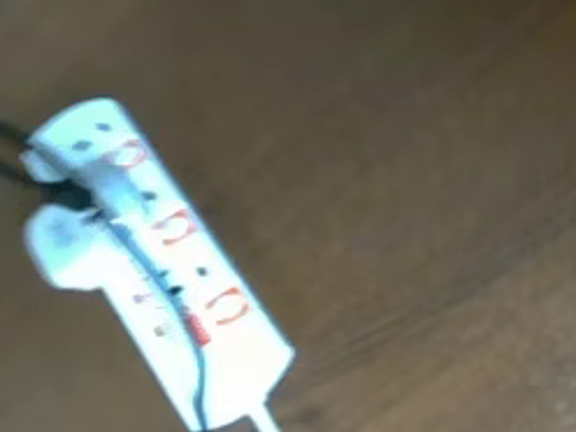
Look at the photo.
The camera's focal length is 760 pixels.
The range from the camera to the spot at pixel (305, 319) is 416 mm.
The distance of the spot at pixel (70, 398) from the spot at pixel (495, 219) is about 259 mm.
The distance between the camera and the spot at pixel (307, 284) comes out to 419 mm.
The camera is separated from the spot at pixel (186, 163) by 450 mm.
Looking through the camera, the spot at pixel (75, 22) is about 489 mm away.
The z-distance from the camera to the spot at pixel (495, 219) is 404 mm.
